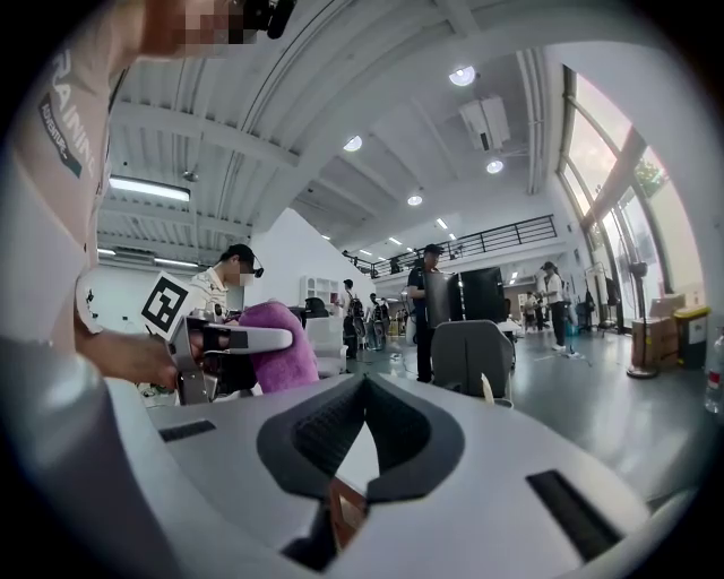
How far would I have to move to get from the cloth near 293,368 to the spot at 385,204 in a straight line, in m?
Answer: Roughly 7.73 metres.
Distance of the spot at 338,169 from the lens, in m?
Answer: 5.06 metres.
